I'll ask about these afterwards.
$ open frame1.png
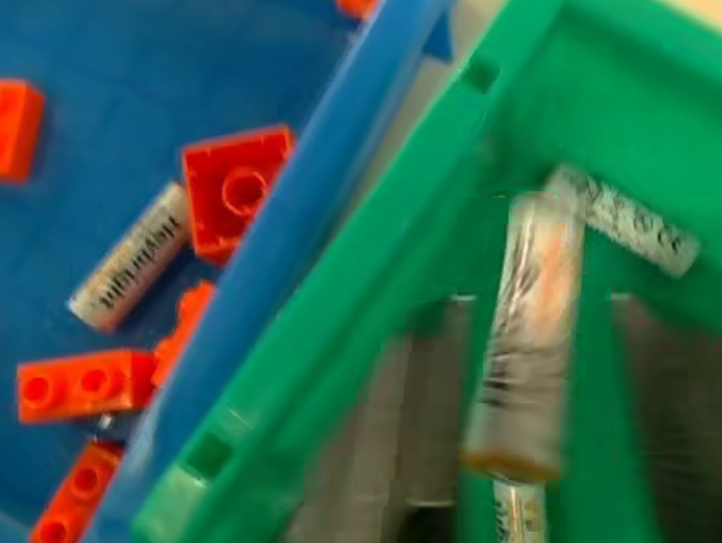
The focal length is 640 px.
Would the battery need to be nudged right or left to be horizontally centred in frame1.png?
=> right
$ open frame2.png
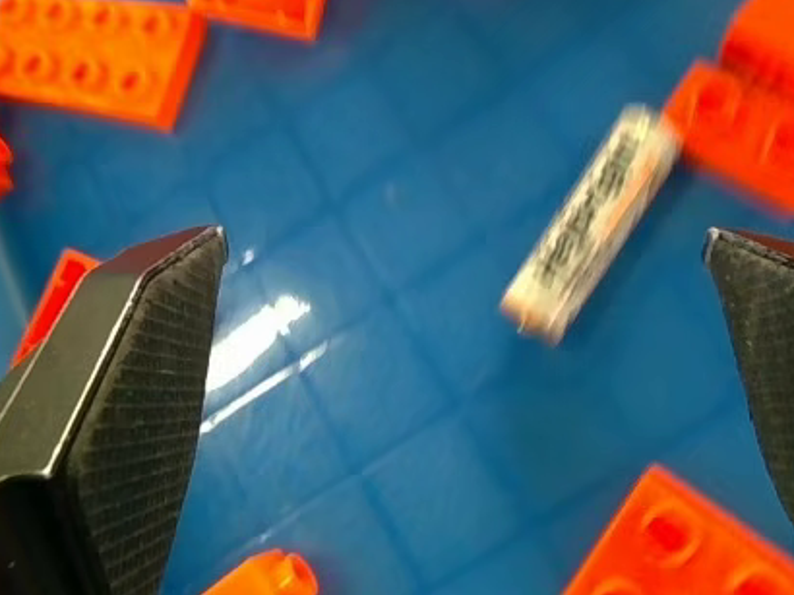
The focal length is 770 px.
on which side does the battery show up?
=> right
